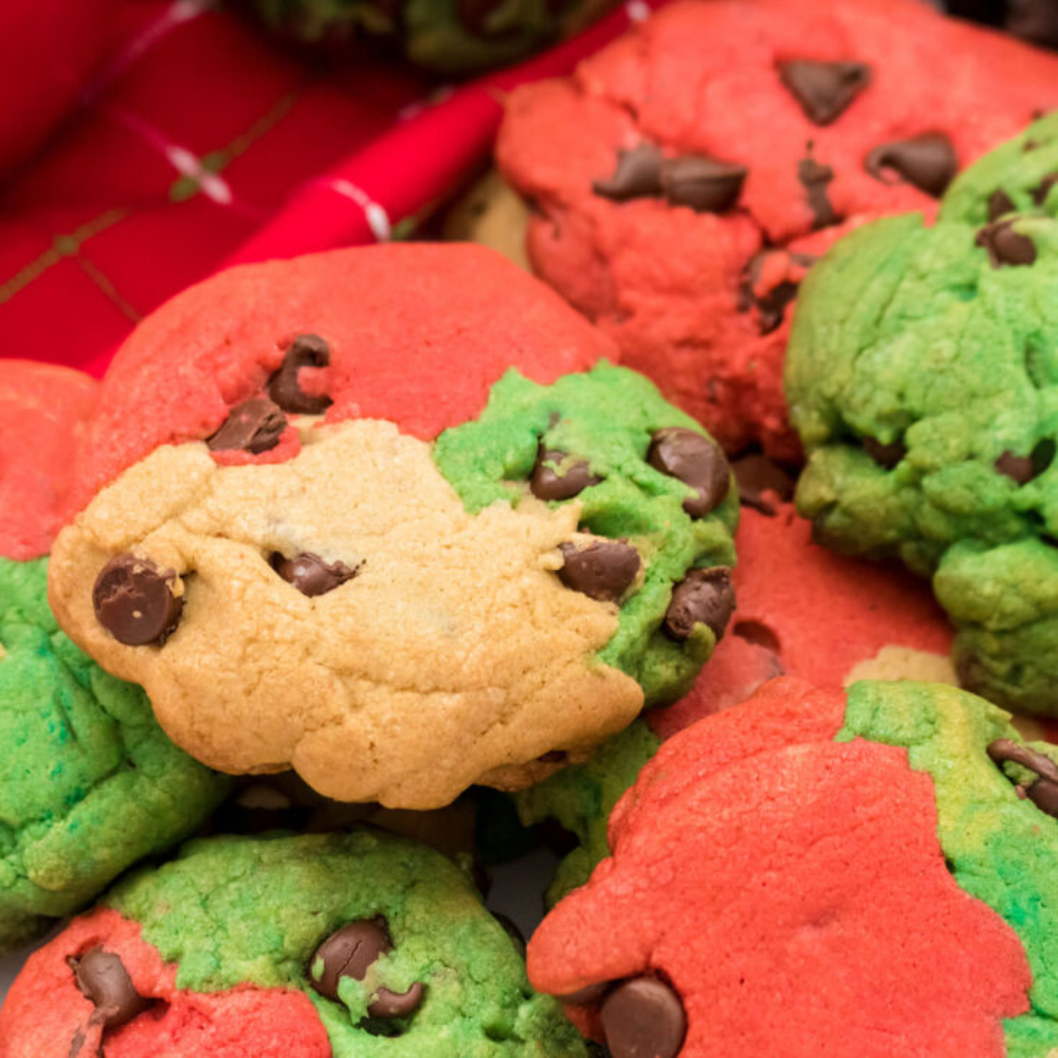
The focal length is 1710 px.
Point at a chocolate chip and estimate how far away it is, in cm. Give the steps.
Pixel: (357, 965)
Opposite edges: (324, 940), (413, 1009)
Apparent size = √((413 - 324)² + (1009 - 940)²) = 113 px
True size ≈ 1.2 cm
Distance from the camera = focal length × true size / apparent size = 1710 × 1.2 / 113 = 18.2 cm
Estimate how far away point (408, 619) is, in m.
0.178
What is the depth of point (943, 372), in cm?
19.8
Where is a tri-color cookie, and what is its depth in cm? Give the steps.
Pixel: (390, 527)
Opposite edges: (79, 487), (730, 562)
Apparent size = √((730 - 79)² + (562 - 487)²) = 655 px
True size ≈ 7.2 cm
Distance from the camera = focal length × true size / apparent size = 1710 × 7.2 / 655 = 18.8 cm
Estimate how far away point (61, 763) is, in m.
0.193
